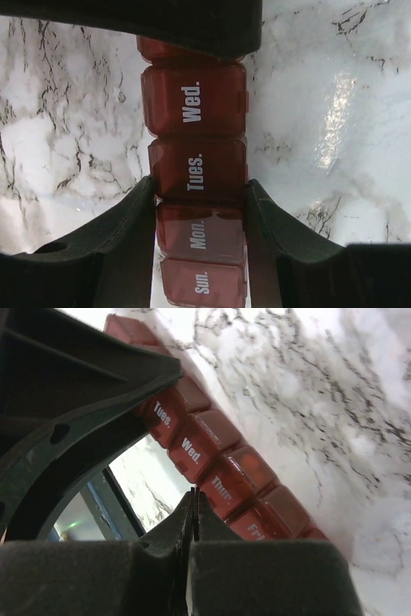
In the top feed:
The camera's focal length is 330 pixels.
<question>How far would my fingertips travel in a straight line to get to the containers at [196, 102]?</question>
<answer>1.7 inches</answer>
